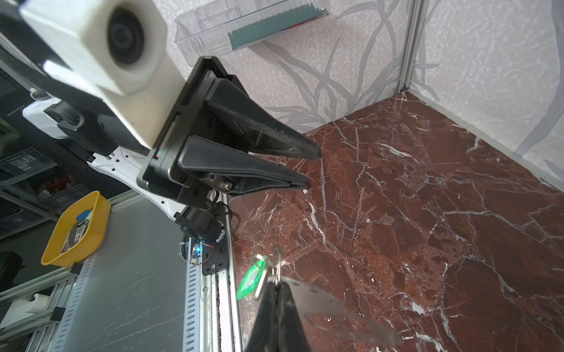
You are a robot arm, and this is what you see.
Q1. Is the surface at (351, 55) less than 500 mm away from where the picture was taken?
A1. No

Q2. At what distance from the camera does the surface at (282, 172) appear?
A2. Roughly 119 mm

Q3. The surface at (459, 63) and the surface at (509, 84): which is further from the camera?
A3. The surface at (459, 63)

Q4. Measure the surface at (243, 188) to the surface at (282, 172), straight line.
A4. Roughly 51 mm

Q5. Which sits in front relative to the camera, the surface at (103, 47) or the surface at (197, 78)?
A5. The surface at (103, 47)

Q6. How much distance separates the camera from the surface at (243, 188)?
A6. Roughly 159 mm

